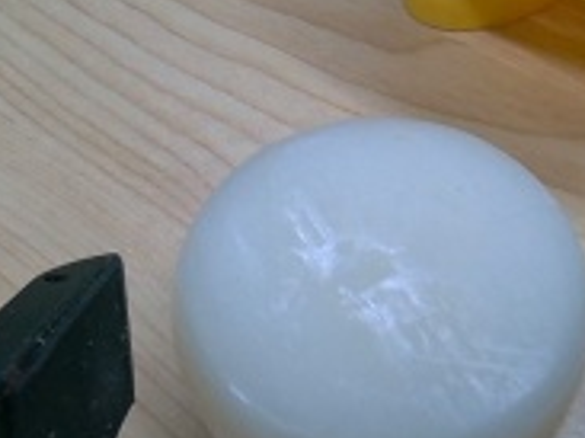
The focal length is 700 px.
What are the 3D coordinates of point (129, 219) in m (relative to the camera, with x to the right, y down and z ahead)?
(-0.036, 0.000, 0.155)

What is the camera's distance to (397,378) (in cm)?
9.2

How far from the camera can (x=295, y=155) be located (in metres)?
0.115

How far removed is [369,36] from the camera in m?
0.183

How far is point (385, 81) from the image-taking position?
0.174m

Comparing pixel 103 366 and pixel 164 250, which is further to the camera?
pixel 164 250

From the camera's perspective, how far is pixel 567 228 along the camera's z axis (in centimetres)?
10.7

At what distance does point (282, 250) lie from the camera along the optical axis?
103 millimetres

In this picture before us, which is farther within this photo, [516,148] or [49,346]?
[516,148]

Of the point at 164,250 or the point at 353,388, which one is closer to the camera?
the point at 353,388

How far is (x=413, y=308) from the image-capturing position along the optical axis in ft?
0.316

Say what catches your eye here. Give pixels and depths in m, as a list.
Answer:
- glossy white ball (385, 318): 0.096 m

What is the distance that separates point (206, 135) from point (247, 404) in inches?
3.45

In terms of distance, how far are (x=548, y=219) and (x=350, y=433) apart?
4.6 centimetres

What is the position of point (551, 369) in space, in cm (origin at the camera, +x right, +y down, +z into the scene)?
(3.6, 2.1, 9.3)

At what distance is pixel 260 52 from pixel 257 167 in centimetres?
7.5

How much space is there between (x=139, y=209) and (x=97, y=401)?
7.7 cm

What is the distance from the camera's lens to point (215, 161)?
0.163 m
